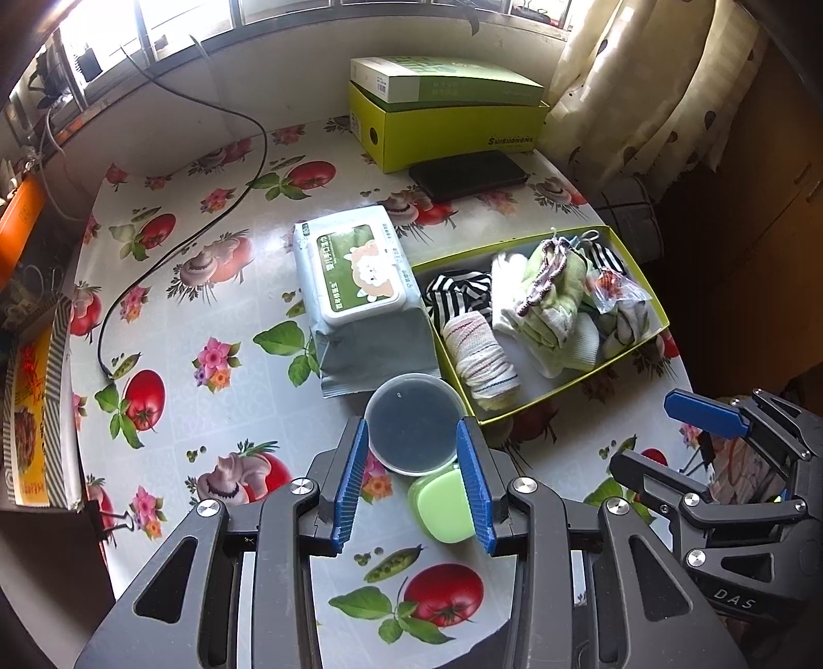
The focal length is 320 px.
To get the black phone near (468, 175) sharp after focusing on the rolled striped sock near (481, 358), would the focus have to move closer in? no
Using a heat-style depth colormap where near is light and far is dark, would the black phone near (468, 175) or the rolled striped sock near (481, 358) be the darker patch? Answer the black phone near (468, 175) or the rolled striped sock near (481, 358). the black phone
